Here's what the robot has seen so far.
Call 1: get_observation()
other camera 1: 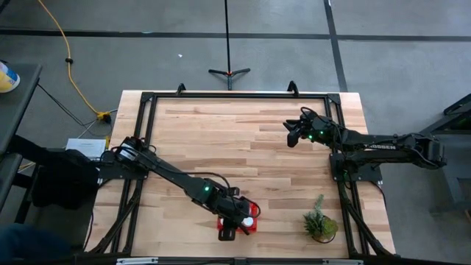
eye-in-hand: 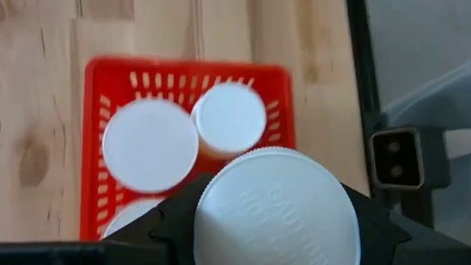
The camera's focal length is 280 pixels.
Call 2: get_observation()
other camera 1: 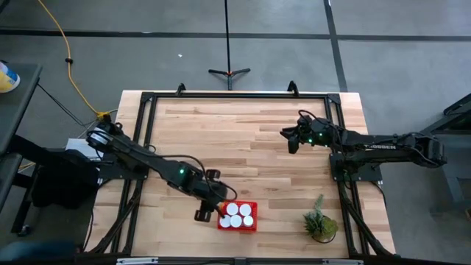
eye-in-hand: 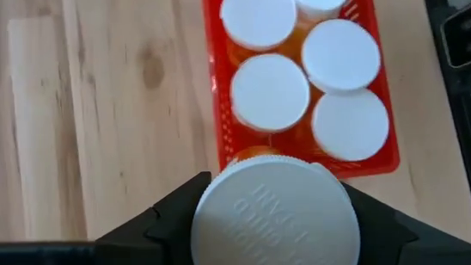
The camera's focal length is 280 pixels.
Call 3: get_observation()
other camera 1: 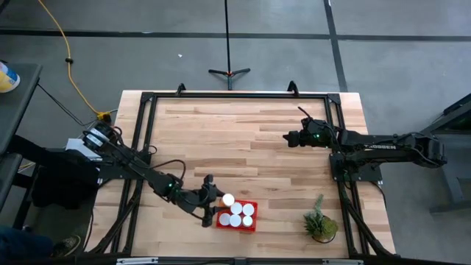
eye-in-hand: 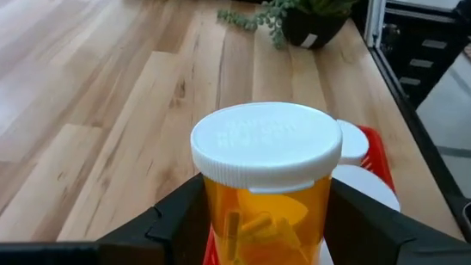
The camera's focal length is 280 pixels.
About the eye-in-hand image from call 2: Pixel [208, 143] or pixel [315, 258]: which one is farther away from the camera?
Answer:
Pixel [208, 143] is the more distant one.
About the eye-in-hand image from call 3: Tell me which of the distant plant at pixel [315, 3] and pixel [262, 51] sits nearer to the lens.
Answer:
Looks like the distant plant at pixel [315, 3].
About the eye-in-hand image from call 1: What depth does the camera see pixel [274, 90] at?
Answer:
Maybe 16.8 cm.
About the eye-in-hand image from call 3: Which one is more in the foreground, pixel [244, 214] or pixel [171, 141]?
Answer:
Closer: pixel [244, 214]
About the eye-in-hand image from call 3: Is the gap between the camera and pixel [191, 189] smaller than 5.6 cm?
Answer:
No
